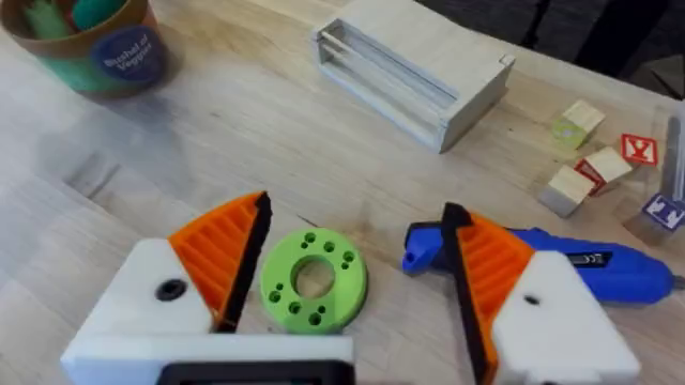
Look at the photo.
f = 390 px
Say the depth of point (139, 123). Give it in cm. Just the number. 43.9
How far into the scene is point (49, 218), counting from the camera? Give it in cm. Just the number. 38.6
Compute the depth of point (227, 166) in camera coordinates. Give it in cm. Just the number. 40.5
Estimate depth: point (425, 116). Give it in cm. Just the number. 40.3
